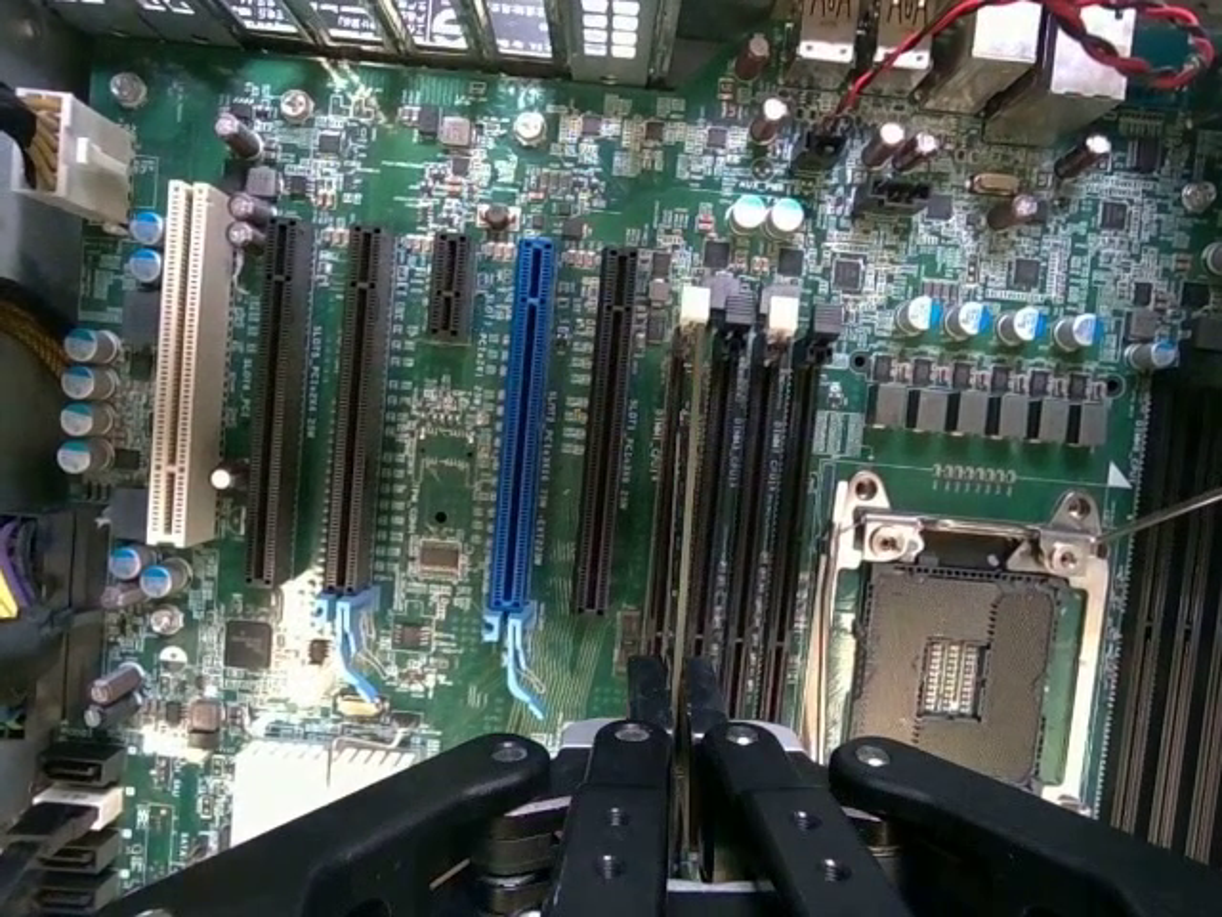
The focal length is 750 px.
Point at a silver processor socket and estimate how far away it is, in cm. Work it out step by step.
Location: (965, 660)
Edges: (813, 620), (1098, 649)
Size in the image = √((1098 − 813)² + (649 − 620)²) = 286 px
Physical size ≈ 7.6 cm
Distance from the camera = focal length × physical size / size in the image = 750 × 7.6 / 286 = 19.9 cm
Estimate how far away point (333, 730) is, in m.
0.193
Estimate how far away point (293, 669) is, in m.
0.192
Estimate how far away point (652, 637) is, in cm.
18.9
